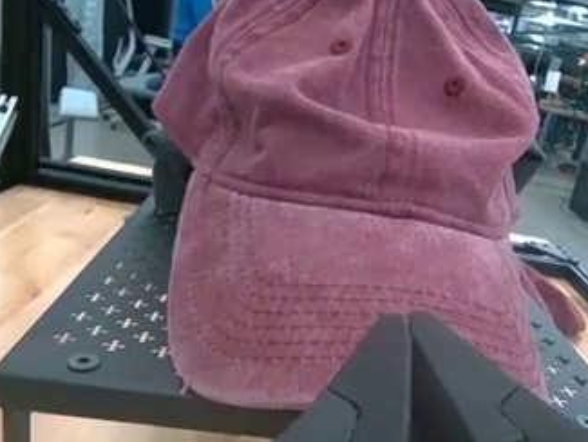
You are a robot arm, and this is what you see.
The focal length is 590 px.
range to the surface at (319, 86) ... 8.7 inches
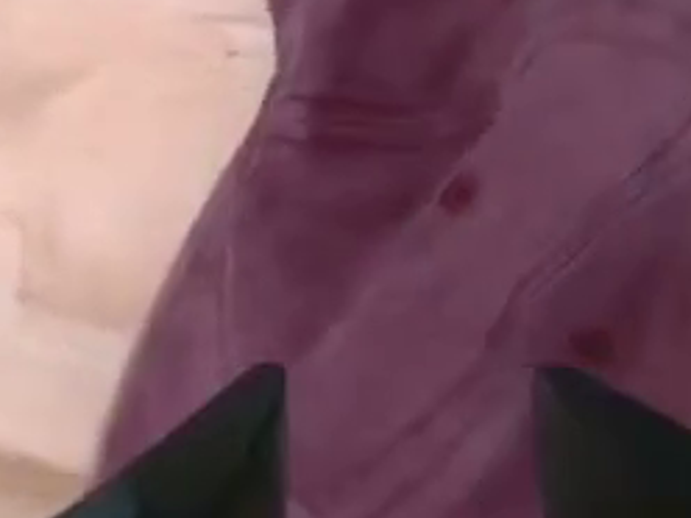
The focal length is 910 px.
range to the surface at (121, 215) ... 10.2 inches
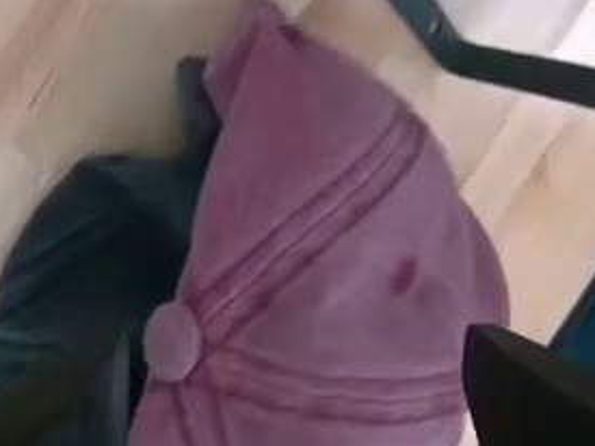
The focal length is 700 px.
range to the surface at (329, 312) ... 6.1 inches
